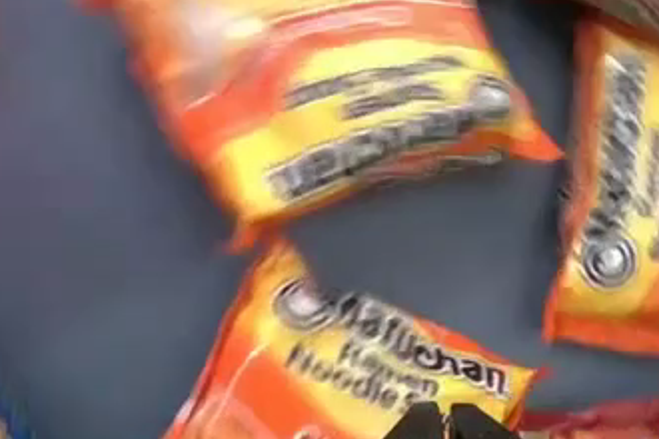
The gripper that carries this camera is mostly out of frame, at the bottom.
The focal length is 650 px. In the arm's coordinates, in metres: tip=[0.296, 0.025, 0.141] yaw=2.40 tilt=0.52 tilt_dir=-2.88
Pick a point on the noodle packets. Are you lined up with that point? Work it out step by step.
Noodle packets: at (340, 396)
Going straight down, the gripper lands at: (322, 404)
Gap right in the picture ~ 0.006 m
Gap up in the picture ~ 0.003 m
Picture right, in the arm's axes = (cos(yaw), sin(yaw)) = (cos(2.40), sin(2.40)) = (-0.737, 0.675)
Picture up, in the arm's axes = (-sin(yaw), cos(yaw)) = (-0.675, -0.737)
Move = gap right * picture right + gap up * picture up = 0.006 * (-0.737, 0.675) + 0.003 * (-0.675, -0.737) = (-0.006, 0.002) m
New position = tip + move = (0.296, 0.025) + (-0.006, 0.002) = (0.290, 0.027) m
Distance to move = sqrt((-0.006)**2 + 0.002**2) = 0.006 m
Lined up (within 0.02 m)? 0.006 < 0.02, so yes
